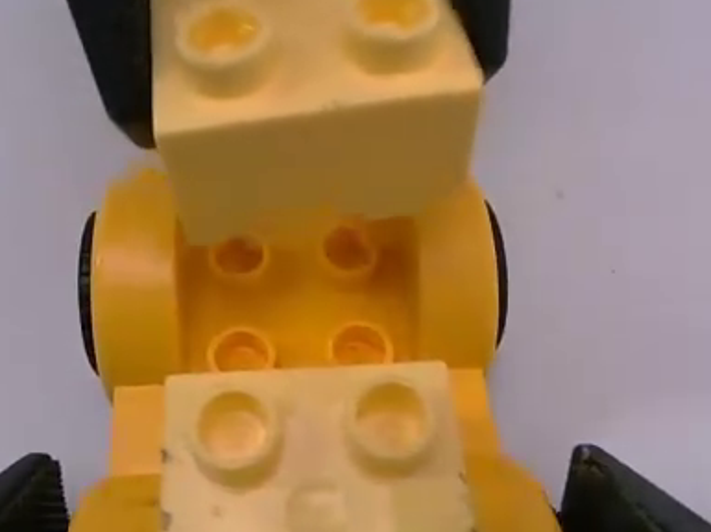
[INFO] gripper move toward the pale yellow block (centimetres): right 0, up 6, forward 0
